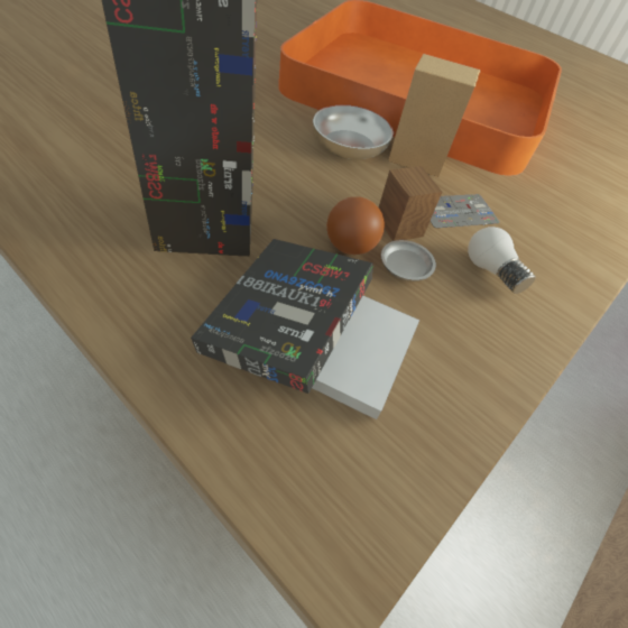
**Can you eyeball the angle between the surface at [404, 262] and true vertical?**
90 degrees

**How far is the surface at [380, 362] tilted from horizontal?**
0 degrees

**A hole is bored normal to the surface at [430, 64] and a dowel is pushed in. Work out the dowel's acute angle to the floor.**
90 degrees

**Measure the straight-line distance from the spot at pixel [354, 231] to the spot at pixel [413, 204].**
3 in

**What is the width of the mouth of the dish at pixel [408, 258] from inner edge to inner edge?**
2 in

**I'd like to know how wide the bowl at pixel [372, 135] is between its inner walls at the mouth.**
4 in

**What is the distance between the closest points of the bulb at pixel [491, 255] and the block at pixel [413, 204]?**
2 in

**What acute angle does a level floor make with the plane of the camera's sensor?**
39 degrees

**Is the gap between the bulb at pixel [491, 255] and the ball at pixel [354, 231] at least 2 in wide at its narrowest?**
yes

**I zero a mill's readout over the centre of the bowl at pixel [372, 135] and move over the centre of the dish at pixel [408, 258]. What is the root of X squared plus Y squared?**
9 in

